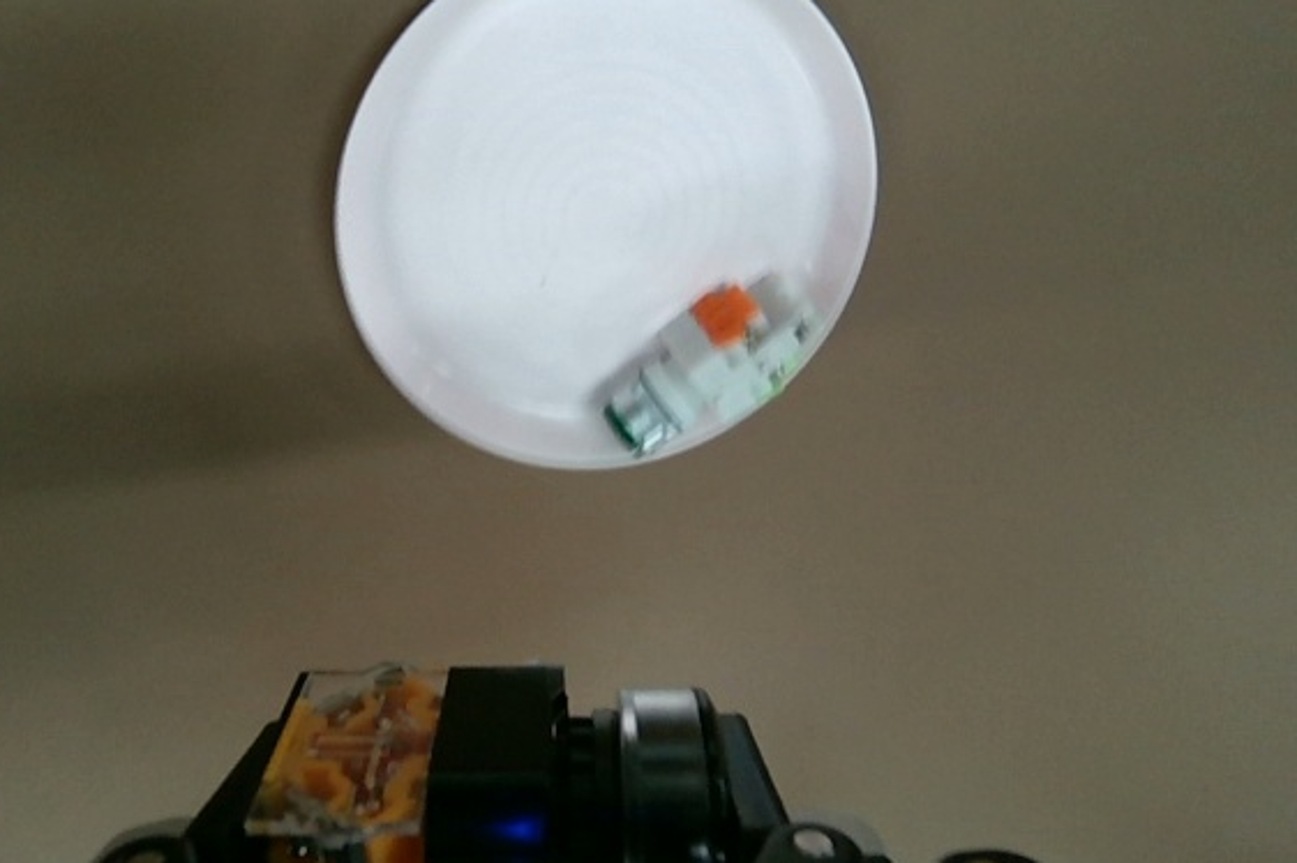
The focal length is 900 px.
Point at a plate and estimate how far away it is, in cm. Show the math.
Position in the image: (559, 146)
Edge pixels: (335, 196), (875, 196)
Apparent size = 875 - 335 = 540 px
Physical size ≈ 18.2 cm
Distance from the camera = focal length · physical size / apparent size = 900 · 18.2 / 540 = 30.3 cm
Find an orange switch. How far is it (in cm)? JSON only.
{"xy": [490, 781], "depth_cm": 11.9}
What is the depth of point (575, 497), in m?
0.37
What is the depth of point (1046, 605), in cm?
46.4
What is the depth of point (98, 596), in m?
0.35
